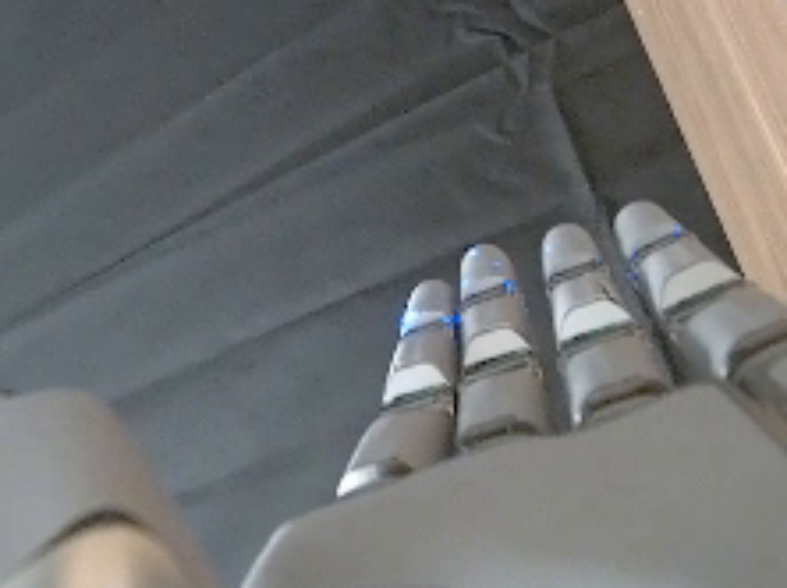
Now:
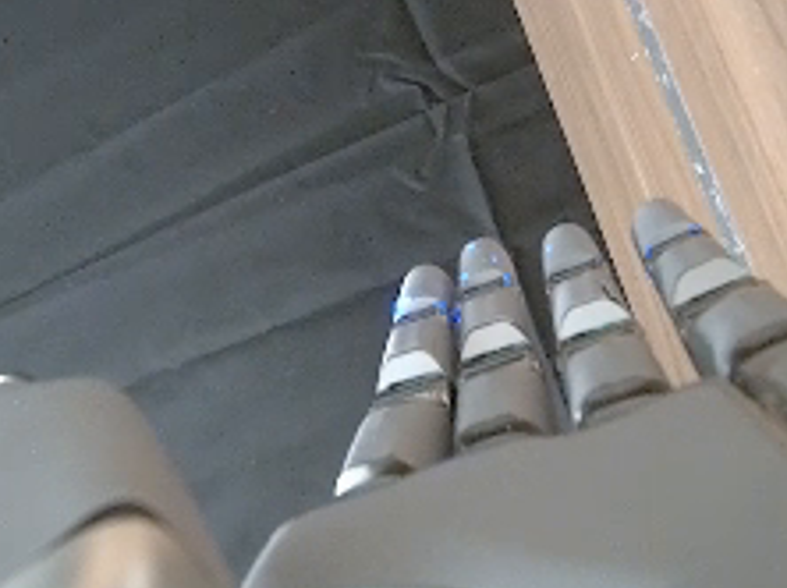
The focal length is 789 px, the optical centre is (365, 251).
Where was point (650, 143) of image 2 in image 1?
[767, 61]
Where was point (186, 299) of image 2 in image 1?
[266, 267]
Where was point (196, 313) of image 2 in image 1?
[277, 280]
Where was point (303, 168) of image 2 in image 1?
[380, 127]
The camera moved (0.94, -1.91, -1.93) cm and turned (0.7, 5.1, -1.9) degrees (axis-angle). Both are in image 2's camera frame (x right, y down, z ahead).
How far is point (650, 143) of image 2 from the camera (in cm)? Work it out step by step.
In image 1: (767, 61)
Lens distortion: small, but non-square pixels can throw off triangulation
Depth by eye ≈ 38.3 cm
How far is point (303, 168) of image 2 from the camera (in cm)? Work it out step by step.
In image 1: (380, 127)
Lens distortion: small, but non-square pixels can throw off triangulation
Depth by eye ≈ 61.9 cm
